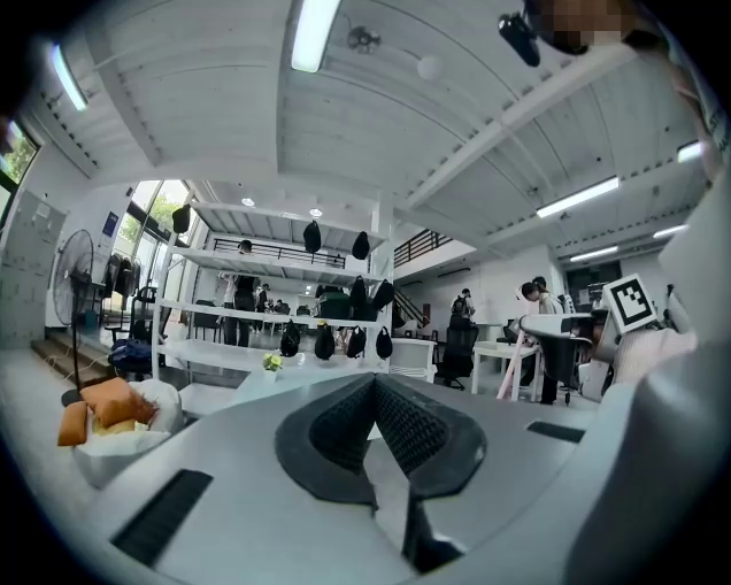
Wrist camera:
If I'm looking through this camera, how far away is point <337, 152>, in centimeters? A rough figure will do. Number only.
170
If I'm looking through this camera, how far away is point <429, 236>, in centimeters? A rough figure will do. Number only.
499
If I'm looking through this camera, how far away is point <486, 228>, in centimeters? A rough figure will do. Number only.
292
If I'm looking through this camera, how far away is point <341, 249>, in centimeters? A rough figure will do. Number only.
206
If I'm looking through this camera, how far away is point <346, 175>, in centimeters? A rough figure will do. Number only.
209
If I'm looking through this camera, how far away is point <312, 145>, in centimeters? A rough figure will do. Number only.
159
